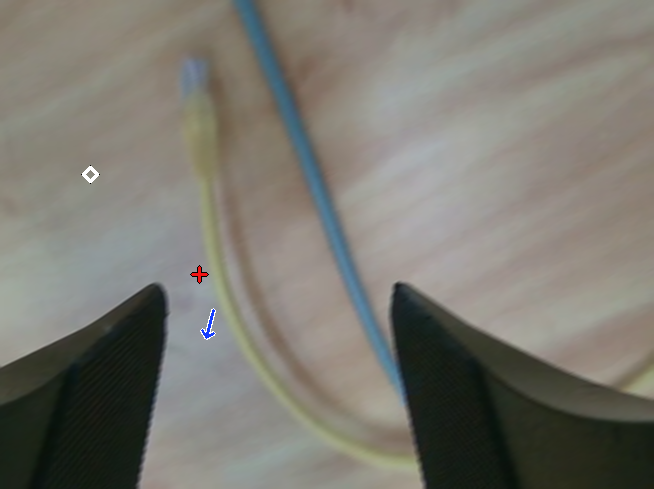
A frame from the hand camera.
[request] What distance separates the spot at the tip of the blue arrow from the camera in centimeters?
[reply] 24.4
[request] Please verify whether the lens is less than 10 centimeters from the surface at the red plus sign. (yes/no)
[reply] No
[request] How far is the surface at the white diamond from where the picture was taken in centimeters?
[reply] 21.6
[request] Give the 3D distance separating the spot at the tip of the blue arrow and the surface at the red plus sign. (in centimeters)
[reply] 3.1
